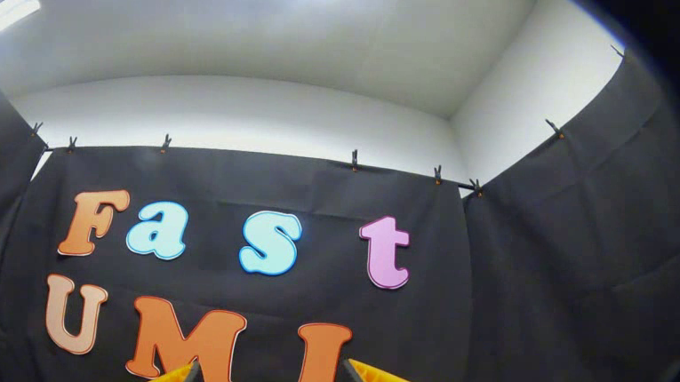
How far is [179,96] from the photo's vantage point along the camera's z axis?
1.948 m

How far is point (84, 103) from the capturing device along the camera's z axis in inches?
63.33

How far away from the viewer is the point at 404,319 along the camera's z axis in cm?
71.6

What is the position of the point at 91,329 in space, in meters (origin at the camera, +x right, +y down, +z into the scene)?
(-0.653, 0.399, 0.453)

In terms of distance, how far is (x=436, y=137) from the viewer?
102.71 inches

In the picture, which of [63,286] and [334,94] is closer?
[63,286]

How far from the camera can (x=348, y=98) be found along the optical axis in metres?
2.568

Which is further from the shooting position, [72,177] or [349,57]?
[349,57]

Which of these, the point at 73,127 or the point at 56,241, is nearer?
the point at 56,241

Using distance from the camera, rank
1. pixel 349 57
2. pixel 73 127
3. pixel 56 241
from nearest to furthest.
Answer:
1. pixel 56 241
2. pixel 73 127
3. pixel 349 57

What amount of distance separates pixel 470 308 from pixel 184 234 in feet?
3.043

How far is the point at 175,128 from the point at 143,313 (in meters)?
1.625

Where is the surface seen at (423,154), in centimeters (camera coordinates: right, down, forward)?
(72.8, -37.6, 239.0)

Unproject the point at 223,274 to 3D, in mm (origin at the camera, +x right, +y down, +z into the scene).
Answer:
(-311, 252, 689)

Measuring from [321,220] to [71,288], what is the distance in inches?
31.58

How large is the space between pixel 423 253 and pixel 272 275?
0.481 meters

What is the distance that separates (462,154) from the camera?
8.396 feet

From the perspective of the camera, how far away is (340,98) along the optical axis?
2526 millimetres

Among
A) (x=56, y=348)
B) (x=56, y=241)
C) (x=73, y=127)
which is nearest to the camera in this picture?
(x=56, y=348)

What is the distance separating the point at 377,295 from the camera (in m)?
0.749

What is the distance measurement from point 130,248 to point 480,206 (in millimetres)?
1212

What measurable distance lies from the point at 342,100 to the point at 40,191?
2376 mm

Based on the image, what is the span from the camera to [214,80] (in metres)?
2.193
